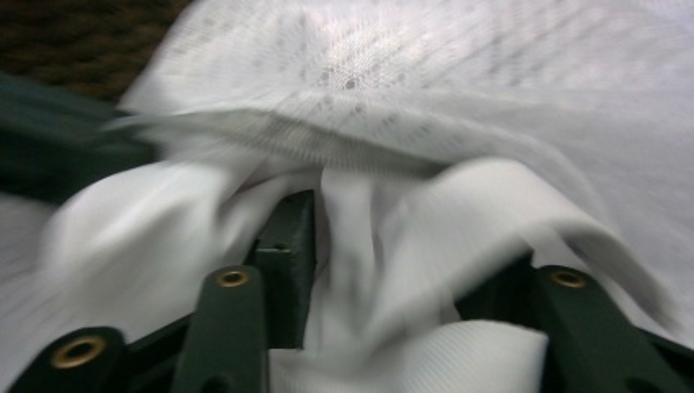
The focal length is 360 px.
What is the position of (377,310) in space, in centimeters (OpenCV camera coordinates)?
(0.7, 2.7, 8.5)

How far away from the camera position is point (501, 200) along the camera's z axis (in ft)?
0.267

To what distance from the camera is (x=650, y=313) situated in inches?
3.54

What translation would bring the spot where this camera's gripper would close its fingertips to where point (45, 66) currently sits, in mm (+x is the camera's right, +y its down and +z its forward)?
(-159, -71, 64)

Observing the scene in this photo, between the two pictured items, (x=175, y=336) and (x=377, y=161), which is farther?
(x=377, y=161)

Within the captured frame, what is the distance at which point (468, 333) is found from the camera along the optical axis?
0.065 m

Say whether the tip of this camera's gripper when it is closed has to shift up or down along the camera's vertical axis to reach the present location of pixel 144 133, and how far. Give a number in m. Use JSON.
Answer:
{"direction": "up", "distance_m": 0.024}

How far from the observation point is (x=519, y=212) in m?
0.078

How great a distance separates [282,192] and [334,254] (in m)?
0.023

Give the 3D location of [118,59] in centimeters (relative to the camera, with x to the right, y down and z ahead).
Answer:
(-12.8, -7.7, 19.9)

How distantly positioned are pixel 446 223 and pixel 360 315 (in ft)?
0.102

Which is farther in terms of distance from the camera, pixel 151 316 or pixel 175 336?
pixel 151 316

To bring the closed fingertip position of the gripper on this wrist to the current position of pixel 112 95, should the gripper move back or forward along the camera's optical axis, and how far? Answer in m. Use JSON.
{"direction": "forward", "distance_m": 0.088}

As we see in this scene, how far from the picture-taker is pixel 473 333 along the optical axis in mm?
65

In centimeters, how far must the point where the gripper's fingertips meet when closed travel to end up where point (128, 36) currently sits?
18.5

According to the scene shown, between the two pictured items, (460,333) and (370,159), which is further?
(370,159)

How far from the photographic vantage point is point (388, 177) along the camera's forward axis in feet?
0.346

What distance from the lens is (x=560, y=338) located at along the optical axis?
6.1 centimetres

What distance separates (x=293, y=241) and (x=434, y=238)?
0.109ft

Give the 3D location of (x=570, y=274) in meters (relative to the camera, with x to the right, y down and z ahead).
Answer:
(0.047, 0.016, 0.073)

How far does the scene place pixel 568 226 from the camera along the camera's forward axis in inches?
3.04

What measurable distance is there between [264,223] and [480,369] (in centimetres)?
6.0

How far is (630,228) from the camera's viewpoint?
0.133 meters

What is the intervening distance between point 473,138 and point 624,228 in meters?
0.076

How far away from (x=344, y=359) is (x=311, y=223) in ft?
0.118
